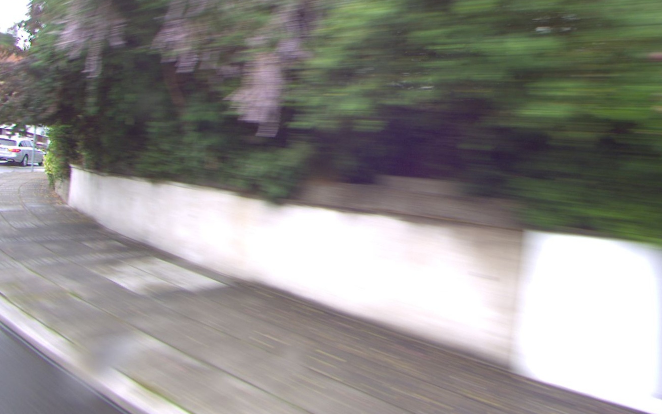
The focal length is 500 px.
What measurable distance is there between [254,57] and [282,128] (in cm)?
87

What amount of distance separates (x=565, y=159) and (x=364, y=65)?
6.51 feet

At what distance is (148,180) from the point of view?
834 cm

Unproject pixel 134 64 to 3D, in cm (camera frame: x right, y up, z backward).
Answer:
(-283, 201, -761)

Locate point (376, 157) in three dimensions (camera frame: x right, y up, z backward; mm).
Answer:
(522, 541, -5613)

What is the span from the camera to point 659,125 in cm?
319

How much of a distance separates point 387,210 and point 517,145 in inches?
61.7

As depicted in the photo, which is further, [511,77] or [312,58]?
[312,58]

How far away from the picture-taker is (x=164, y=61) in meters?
6.66

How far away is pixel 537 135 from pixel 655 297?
1.51m

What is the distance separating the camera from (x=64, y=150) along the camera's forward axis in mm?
12416

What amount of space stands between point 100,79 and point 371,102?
4.80m

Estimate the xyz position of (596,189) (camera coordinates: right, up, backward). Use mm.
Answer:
(2180, 133, -3845)

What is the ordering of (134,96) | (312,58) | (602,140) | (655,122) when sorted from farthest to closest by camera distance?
(134,96)
(312,58)
(602,140)
(655,122)

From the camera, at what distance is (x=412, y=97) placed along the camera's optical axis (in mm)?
4196

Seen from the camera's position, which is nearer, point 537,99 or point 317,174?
point 537,99

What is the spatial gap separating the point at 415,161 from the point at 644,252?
9.62 feet

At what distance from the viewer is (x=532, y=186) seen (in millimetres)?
4186

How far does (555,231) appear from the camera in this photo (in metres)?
3.99

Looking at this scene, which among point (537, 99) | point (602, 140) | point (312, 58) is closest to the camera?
point (537, 99)

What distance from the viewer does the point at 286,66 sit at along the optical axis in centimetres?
610

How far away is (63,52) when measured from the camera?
7006 mm
